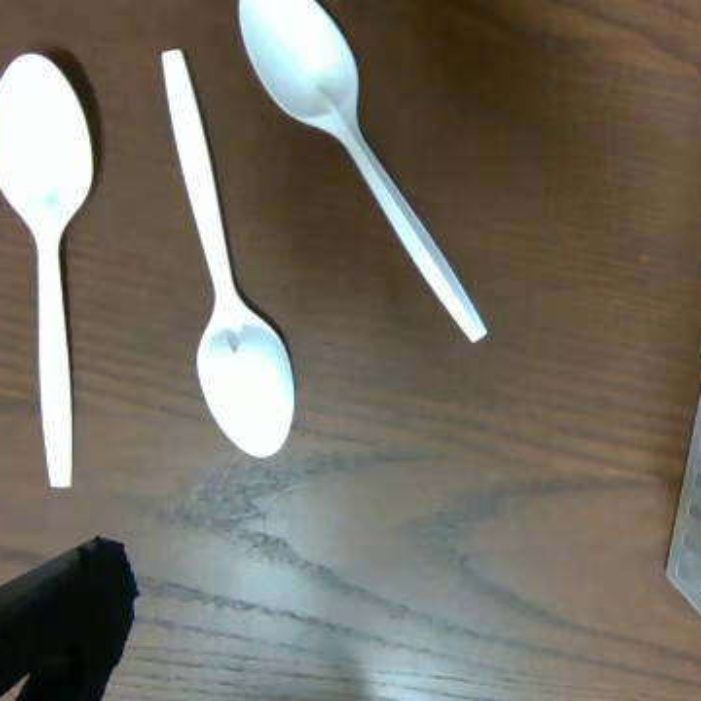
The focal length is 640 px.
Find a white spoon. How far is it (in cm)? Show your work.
Pixel: (37, 125)
Edge pixels: (41, 57), (41, 415)
Apparent span = 415 − 57 = 358 px
Real span ≈ 14.1 cm
Distance from the camera = focal length × real span ÷ apparent span = 640 × 14.1 ÷ 358 = 25.2 cm
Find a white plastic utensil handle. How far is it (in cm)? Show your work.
Pixel: (55, 351)
Edge pixels: (51, 236), (58, 487)
Apparent span = √((58 − 51)² + (487 − 236)²) = 251 px
Real span ≈ 10.2 cm
Distance from the camera = focal length × real span ÷ apparent span = 640 × 10.2 ÷ 251 = 26.0 cm
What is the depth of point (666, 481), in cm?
28.8
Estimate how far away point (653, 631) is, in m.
0.29
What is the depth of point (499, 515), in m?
0.28
